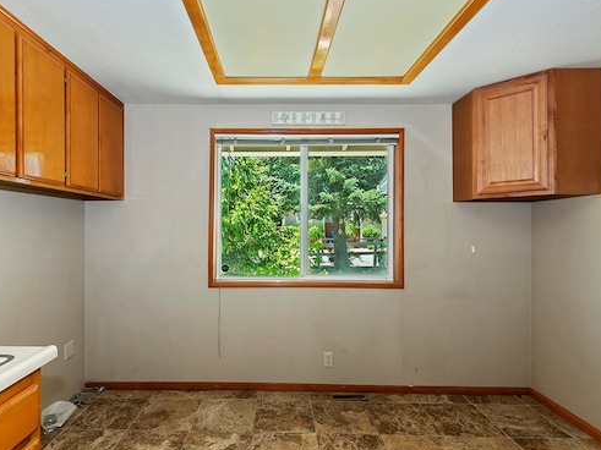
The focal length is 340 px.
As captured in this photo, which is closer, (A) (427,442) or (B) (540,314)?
(A) (427,442)

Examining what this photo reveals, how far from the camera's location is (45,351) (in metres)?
1.18

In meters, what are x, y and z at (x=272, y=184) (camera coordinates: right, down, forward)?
(-0.25, -0.35, 2.83)

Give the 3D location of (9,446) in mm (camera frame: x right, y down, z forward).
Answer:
(-931, 708, 1008)

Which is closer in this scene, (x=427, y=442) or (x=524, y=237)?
(x=427, y=442)

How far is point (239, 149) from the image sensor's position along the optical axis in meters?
2.79

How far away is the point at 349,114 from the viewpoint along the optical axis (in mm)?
2764

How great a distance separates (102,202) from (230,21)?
1.81 m

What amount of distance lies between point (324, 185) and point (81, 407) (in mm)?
2507

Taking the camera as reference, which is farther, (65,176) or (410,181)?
(410,181)

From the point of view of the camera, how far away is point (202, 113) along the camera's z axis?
106 inches

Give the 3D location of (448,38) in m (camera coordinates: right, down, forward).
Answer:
(0.76, -0.97, 1.82)

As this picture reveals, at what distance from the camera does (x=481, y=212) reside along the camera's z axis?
2816 mm

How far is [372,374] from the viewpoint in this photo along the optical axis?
2.77m

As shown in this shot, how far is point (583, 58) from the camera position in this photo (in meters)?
2.10

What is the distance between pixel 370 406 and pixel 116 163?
8.72ft

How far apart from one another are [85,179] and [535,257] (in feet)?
11.0

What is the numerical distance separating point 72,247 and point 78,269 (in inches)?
7.7

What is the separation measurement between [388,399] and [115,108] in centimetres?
308

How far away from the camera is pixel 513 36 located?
182 cm

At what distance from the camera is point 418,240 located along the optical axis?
2806mm
